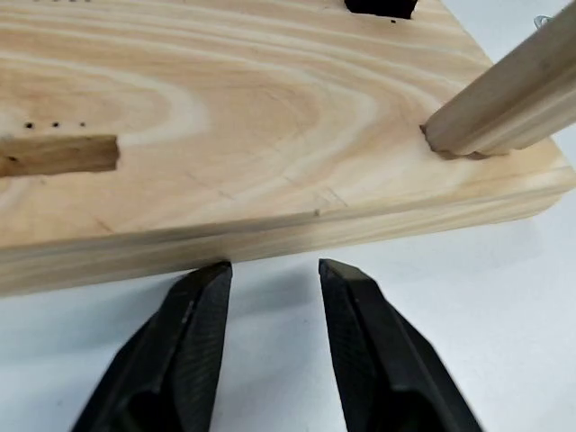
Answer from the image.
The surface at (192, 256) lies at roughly 89 millimetres from the camera.
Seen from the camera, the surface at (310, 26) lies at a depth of 127 millimetres.
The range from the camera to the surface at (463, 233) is 134 millimetres.
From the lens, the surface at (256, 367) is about 95 millimetres away.
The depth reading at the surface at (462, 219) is 125 millimetres.
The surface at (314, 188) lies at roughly 88 millimetres from the camera.
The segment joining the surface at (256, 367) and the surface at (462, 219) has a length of 110 millimetres.
